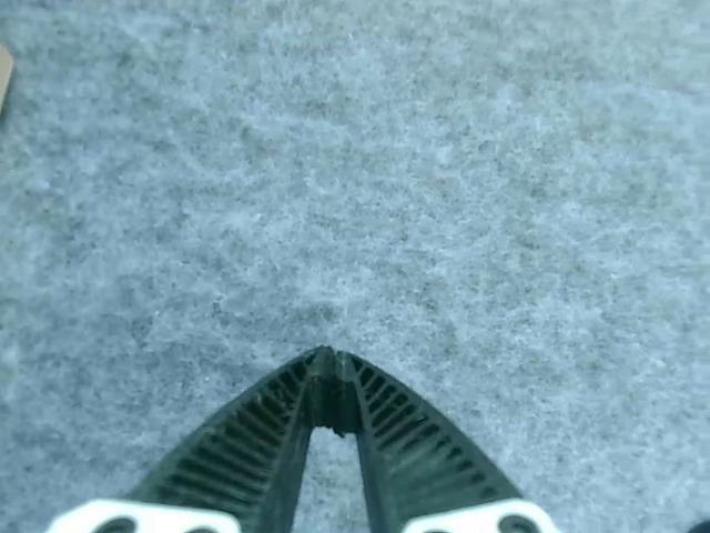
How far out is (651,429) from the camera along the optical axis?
0.139 meters

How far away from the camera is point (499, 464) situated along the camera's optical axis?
13.5cm

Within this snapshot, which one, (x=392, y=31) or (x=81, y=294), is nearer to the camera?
(x=81, y=294)

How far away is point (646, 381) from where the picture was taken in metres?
0.141

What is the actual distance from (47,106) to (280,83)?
0.071 meters

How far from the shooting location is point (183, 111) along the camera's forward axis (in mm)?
154

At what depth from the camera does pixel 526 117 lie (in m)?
0.159

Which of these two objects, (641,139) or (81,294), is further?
(641,139)

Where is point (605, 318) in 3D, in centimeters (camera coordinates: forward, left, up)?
(14.5, -6.8, -1.5)

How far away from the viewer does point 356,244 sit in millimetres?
147

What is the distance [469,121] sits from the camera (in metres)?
0.158

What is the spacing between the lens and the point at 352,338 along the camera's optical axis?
141 millimetres

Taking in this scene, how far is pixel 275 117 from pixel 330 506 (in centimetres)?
11.3

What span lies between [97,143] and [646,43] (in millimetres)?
179

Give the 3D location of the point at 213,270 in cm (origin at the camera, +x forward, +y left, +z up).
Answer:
(14.2, 4.4, -0.1)

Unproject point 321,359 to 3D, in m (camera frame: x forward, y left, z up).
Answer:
(0.119, 0.011, -0.022)

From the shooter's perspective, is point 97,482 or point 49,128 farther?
point 49,128

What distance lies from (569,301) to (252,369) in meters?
0.092

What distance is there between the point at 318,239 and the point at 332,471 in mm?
64

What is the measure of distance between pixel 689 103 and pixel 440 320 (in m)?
0.110

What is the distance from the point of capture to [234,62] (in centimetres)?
15.9
